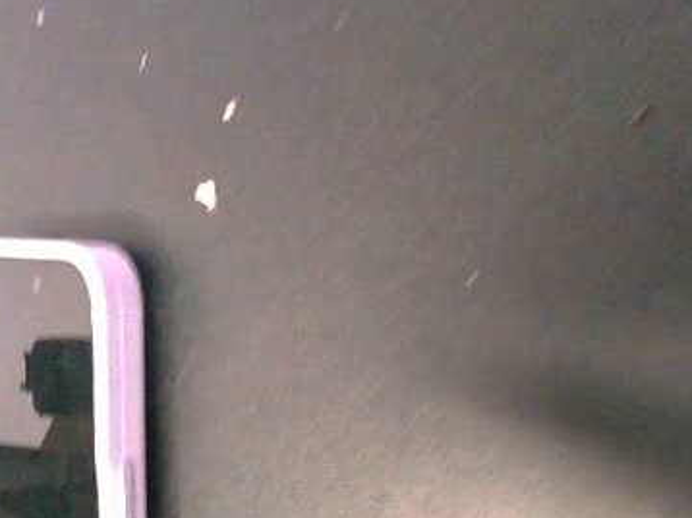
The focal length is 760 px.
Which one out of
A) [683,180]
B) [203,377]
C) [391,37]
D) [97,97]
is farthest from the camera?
[97,97]

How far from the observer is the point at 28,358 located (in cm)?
19.3

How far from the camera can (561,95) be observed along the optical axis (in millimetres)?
110

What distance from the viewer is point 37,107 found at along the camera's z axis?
20.9 centimetres

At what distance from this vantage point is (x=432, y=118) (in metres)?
0.125

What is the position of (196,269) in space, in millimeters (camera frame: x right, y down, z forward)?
(-32, 3, 166)

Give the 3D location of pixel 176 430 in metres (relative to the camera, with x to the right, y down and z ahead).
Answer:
(-0.038, 0.039, 0.172)

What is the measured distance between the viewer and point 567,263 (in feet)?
0.357

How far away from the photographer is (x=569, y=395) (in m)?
0.108

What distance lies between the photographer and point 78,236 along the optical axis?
19.7cm

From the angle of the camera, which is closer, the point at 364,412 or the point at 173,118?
the point at 364,412

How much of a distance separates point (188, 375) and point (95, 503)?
0.039 metres

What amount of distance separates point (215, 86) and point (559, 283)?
0.282 feet

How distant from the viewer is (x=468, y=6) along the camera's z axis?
0.395ft

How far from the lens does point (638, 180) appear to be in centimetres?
10.2

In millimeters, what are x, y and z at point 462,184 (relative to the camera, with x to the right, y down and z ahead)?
(19, -12, 121)

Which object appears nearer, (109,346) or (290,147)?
(290,147)

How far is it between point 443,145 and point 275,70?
4.2 cm

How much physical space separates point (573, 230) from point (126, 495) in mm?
117

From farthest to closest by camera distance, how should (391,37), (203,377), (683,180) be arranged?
(203,377), (391,37), (683,180)

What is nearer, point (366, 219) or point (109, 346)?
point (366, 219)

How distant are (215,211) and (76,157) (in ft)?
0.180
